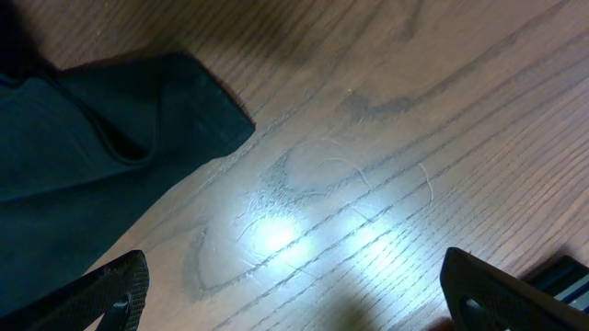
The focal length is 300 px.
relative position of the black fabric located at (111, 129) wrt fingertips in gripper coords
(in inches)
Estimate: 4.3 in to the left, 0.6 in up and 4.0 in forward.
